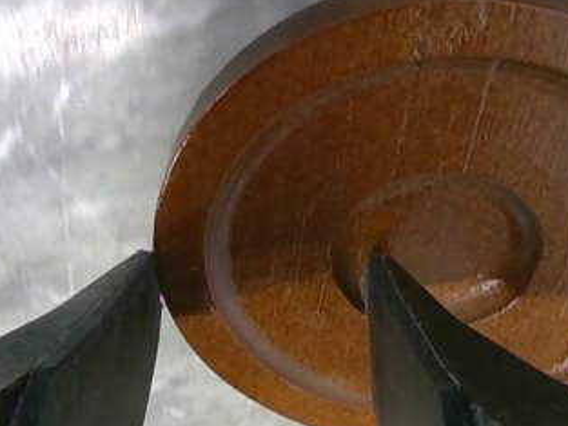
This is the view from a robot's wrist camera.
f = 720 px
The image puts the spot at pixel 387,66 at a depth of 11.7 cm.
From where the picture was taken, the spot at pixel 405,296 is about 11.5 cm away.
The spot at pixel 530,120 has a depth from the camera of 12.4 cm.
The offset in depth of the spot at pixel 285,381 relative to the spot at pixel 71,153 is 2.4 cm.
